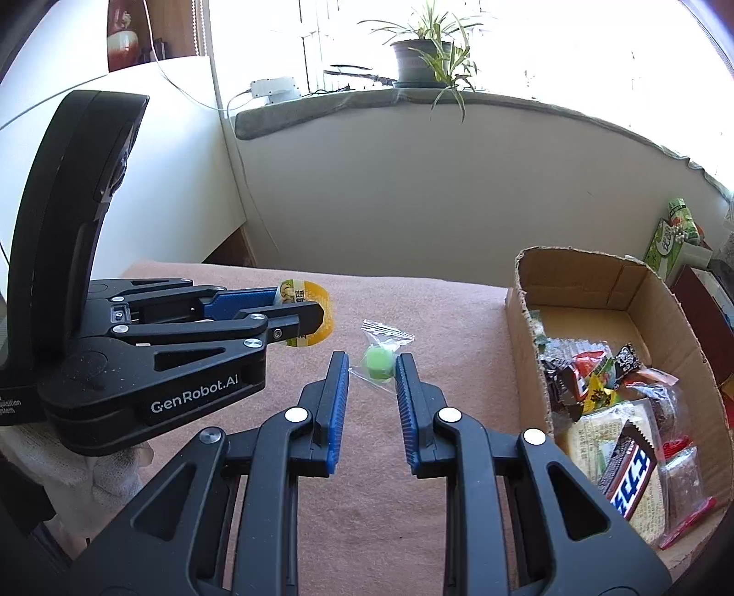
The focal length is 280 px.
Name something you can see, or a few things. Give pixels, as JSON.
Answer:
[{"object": "slippery clear-wrapped green candy", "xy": [379, 360]}]

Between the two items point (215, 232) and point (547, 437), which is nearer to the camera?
point (547, 437)

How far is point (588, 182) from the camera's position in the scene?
462 millimetres

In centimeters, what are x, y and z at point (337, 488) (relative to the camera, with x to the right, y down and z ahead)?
(-1.9, 12.4, 14.3)

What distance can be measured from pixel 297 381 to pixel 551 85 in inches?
55.80

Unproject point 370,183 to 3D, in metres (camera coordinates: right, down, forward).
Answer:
(0.004, -0.240, 0.610)

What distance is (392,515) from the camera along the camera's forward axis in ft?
0.412

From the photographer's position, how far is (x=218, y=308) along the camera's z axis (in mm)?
137

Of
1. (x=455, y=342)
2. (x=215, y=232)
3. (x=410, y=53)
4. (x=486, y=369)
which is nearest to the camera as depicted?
(x=486, y=369)

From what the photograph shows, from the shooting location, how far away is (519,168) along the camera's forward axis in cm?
50.2

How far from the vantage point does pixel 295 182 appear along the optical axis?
2.132 ft

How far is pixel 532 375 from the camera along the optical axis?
0.135 m

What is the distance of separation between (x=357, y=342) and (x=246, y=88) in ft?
2.675

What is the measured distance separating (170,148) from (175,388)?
645 millimetres

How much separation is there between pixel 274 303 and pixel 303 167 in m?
0.558

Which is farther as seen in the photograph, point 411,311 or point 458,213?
point 458,213

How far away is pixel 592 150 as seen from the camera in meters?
0.414

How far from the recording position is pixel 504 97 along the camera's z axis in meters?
0.418
